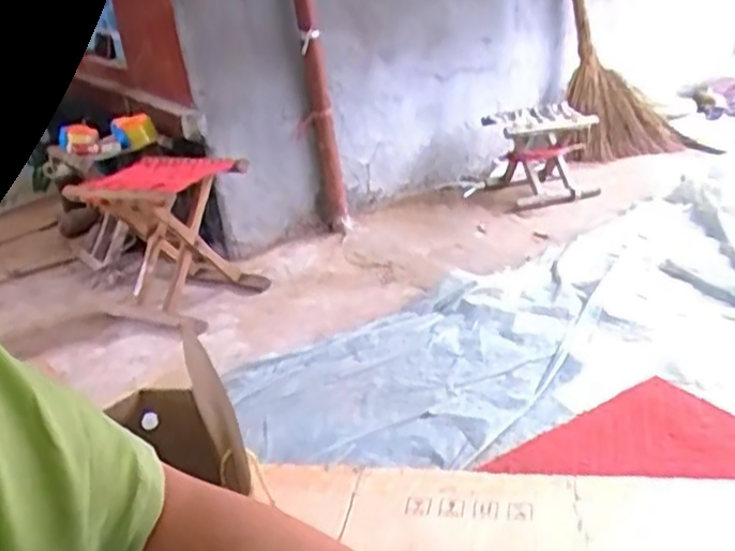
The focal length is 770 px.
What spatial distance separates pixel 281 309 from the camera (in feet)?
5.794

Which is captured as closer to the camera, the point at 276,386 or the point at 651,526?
the point at 651,526

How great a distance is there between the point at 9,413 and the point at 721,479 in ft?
3.298

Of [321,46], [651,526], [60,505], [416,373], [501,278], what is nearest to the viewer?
[60,505]

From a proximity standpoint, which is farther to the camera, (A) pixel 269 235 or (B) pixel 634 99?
(B) pixel 634 99

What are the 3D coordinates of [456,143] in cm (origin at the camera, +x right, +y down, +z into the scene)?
(30.2, -44.7, 258.5)

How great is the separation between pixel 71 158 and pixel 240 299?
674 millimetres

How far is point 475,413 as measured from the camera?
128.5cm

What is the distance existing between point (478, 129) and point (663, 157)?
62.2 centimetres

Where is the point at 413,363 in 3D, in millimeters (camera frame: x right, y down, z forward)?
(86, 168, 1451)

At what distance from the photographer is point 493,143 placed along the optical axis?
7.756 feet

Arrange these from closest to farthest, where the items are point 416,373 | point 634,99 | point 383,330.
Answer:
point 416,373
point 383,330
point 634,99

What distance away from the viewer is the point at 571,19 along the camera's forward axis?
246.9 centimetres

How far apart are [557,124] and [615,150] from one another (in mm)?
620

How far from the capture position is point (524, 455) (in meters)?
1.160

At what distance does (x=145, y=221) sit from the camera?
1.836 m

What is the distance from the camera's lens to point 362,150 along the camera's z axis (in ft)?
7.460

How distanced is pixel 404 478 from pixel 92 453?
2.843 feet

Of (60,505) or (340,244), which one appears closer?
(60,505)

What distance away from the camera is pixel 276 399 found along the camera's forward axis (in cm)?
141.8

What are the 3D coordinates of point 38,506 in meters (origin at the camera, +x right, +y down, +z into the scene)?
(-0.131, 0.092, 0.304)

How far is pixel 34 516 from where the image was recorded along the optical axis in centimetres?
30.3

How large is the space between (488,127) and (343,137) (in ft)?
1.608
